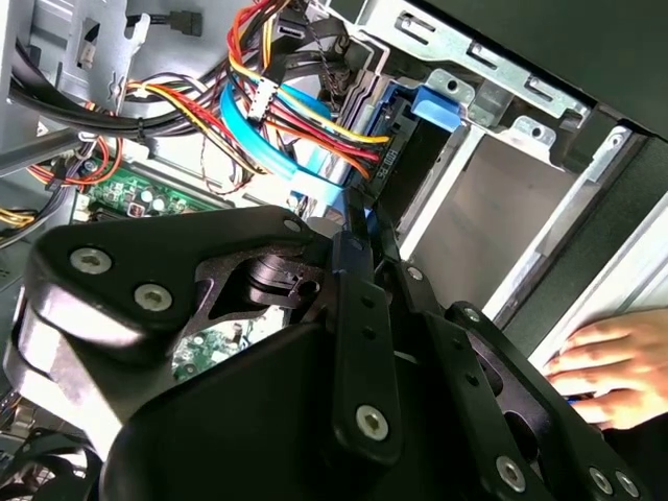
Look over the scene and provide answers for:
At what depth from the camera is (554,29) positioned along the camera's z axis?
12.2cm

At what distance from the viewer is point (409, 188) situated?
0.534 feet

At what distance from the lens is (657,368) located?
34.6 centimetres

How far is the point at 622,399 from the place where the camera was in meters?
0.350

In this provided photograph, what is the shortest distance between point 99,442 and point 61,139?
24.2 centimetres

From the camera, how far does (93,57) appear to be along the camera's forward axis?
22.4cm

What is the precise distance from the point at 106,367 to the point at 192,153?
25.8 centimetres

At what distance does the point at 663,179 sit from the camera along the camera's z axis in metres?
0.141

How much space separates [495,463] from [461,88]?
0.119m

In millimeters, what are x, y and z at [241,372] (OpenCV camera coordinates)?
(-16, 22, 72)

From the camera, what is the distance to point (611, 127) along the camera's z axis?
0.139m

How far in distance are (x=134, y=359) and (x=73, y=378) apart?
11 millimetres

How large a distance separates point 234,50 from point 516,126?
0.103 meters

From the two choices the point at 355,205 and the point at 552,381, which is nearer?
the point at 355,205

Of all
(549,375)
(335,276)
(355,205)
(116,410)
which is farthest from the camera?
(549,375)

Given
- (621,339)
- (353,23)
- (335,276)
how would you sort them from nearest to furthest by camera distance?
(335,276)
(353,23)
(621,339)

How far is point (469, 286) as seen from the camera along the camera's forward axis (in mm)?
231

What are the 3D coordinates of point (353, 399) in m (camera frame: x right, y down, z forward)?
(0.003, 0.025, 0.067)

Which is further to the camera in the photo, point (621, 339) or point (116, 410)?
point (621, 339)

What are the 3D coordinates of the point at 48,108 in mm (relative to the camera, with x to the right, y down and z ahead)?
(-138, -68, 198)

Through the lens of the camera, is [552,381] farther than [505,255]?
Yes

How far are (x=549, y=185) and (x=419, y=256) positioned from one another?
13.8cm

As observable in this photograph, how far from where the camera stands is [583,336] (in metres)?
0.375
